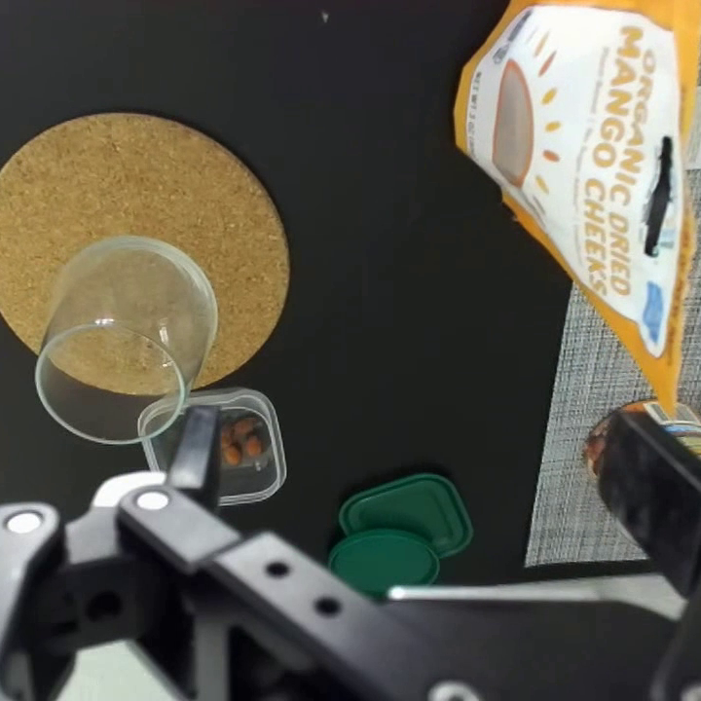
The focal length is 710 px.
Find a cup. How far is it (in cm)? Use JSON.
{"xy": [132, 317], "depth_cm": 34.2}
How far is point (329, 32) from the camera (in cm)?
36.3
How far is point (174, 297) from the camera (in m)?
0.377
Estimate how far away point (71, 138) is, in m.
0.386
